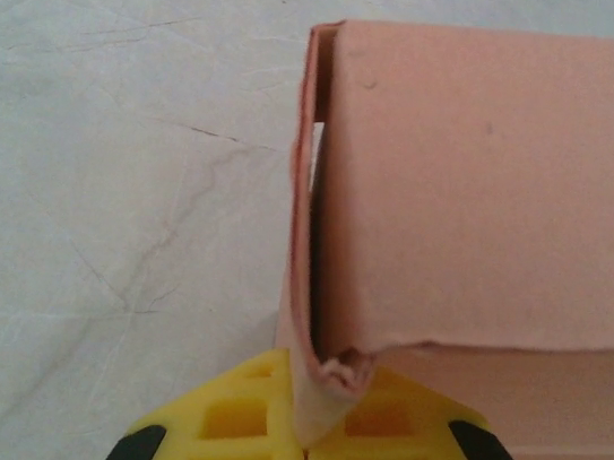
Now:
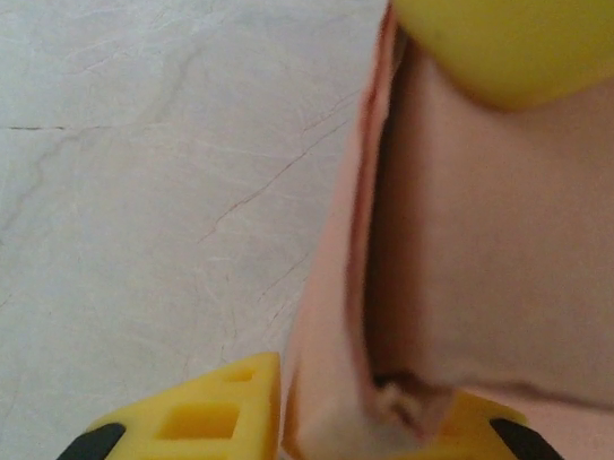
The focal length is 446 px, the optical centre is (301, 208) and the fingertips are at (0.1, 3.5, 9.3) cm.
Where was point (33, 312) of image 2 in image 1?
[197, 306]
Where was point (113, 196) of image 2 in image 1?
[273, 216]
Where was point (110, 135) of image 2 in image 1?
[275, 157]
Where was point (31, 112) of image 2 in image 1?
[210, 118]
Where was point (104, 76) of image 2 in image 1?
[275, 100]
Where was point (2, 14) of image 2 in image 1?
[194, 19]
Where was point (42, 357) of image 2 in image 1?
[201, 349]
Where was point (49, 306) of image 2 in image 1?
[211, 305]
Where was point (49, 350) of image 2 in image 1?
[207, 345]
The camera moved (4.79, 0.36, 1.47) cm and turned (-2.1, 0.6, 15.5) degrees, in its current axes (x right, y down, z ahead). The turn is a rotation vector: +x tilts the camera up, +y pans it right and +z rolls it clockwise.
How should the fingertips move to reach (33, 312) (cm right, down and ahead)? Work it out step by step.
Match in image 1: (197, 306)
Lens distortion: small
Corrected for the turn = (197, 306) rotated by (2.1, -0.6, -15.5) degrees = (221, 314)
Disparity in x = 221 - 33 = 188 px
Pixels from centre = 221 - 301 = -80 px
Depth = (focal length × move right - pixels from centre × move ahead) / disparity = (446 × 4.79 - (-80) × 1.47) / 188 = (2136.34 - (-117.6)) / 188 = 2253.94 / 188 = 12.0 cm
Right of the camera = (x - centre x) × depth / focal length = (33 - 301) × 12.0 / 446 = -7.2 cm
Down from the camera = (y - centre y) × depth / focal length = (312 - 208) × 12.0 / 446 = 2.8 cm
From the fingertips = (right, down, depth) - fingertips = (-7.2, 2.8, 12.0) - (0.1, 3.5, 9.3) = (-7.3, -0.7, 2.7) cm
If I closed now, would that point be between the fingertips? no
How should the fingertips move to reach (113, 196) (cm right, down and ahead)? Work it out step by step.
Match in image 1: (273, 216)
Lens distortion: small
Corrected for the turn = (273, 216) rotated by (2.1, -0.6, -15.5) degrees = (269, 208)
Disparity in x = 269 - 113 = 156 px
Pixels from centre = 269 - 301 = -32 px
Depth = (focal length × move right - pixels from centre × move ahead) / disparity = (446 × 4.79 - (-32) × 1.47) / 156 = (2136.34 - (-47.04)) / 156 = 2183.38 / 156 = 14.0 cm
Right of the camera = (x - centre x) × depth / focal length = (113 - 301) × 14.0 / 446 = -5.9 cm
Down from the camera = (y - centre y) × depth / focal length = (196 - 208) × 14.0 / 446 = -0.4 cm
From the fingertips = (right, down, depth) - fingertips = (-5.9, -0.4, 14.0) - (0.1, 3.5, 9.3) = (-6.0, -3.9, 4.7) cm
If I closed now, would that point be between the fingertips? no
